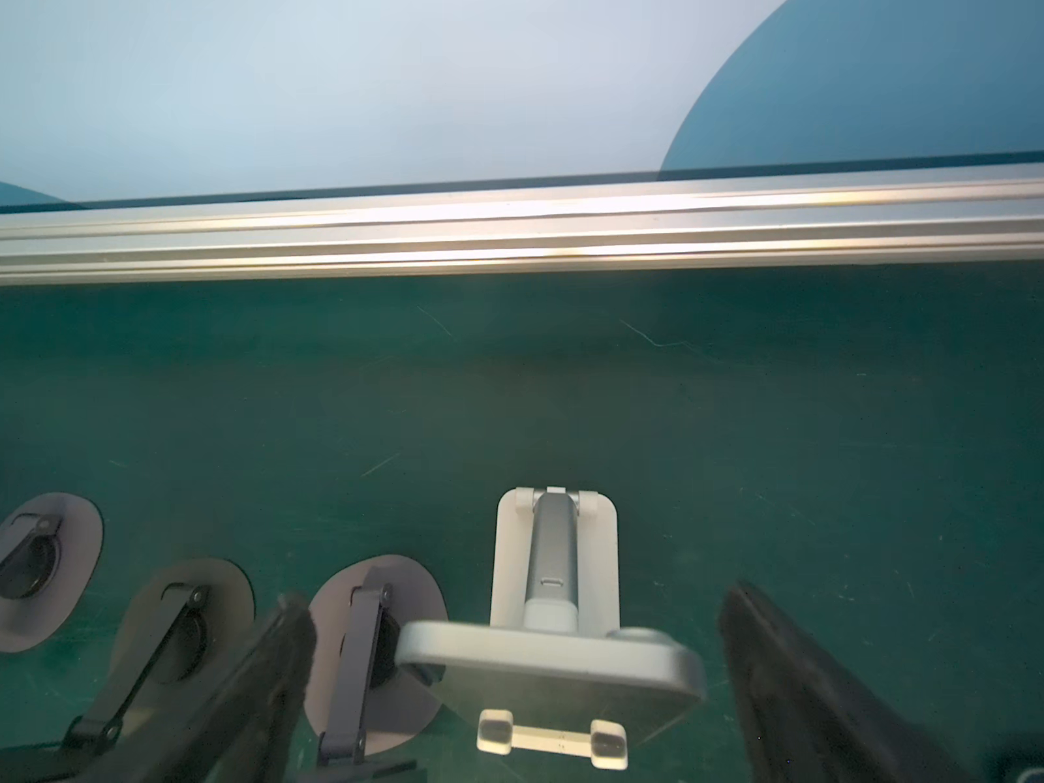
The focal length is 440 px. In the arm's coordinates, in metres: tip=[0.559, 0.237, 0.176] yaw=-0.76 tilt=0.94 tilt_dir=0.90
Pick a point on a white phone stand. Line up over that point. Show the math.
White phone stand: at (552, 543)
Going straight down, the gripper lands at: (506, 610)
Offset right in the picture: about 0.009 m
Offset up in the picture: about 0.022 m
Picture right, in the arm's axes = (cos(yaw), sin(yaw)) = (cos(-0.76), sin(-0.76)) = (0.725, -0.689)
Picture up, in the arm's axes = (-sin(yaw), cos(yaw)) = (0.689, 0.725)
Move = offset right * picture right + offset up * picture up = 0.009 * (0.725, -0.689) + 0.022 * (0.689, 0.725) = (0.022, 0.010) m
Target = tip + move = (0.559, 0.237) + (0.022, 0.010) = (0.581, 0.247) m
Distance to move = sqrt(0.022^2 + 0.010^2) = 0.024 m
Lined up before the move (within 0.02 m)? 0.024 >= 0.02, so no
